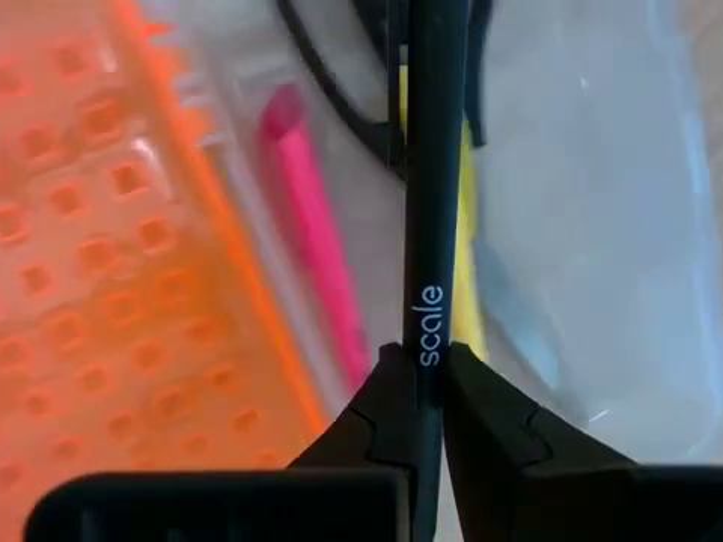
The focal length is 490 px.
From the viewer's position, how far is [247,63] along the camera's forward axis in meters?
0.13

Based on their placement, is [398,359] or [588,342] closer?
[398,359]

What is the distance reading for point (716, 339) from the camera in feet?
0.62

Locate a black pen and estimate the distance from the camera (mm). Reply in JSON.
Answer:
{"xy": [434, 179], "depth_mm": 85}

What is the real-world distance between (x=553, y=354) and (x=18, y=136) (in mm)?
173

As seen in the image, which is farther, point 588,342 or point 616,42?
point 588,342

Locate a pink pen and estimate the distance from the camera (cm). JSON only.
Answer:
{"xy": [312, 240], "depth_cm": 14.1}

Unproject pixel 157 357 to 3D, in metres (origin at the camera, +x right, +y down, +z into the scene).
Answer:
(-0.057, 0.024, 0.138)

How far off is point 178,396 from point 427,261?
3.60 inches

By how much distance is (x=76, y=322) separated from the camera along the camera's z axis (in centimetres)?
13.2

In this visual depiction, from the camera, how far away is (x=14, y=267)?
12.6 centimetres

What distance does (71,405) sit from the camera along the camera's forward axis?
0.14 metres

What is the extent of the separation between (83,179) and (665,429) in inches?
8.82

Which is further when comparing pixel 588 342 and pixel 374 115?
pixel 588 342

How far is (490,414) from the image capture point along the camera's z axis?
0.07m

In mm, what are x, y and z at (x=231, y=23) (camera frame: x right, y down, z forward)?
(-34, -64, 127)

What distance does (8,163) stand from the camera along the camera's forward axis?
0.400ft

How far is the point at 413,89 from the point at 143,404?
11.4cm

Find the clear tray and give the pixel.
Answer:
[598, 226]

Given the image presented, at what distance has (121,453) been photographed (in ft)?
0.46
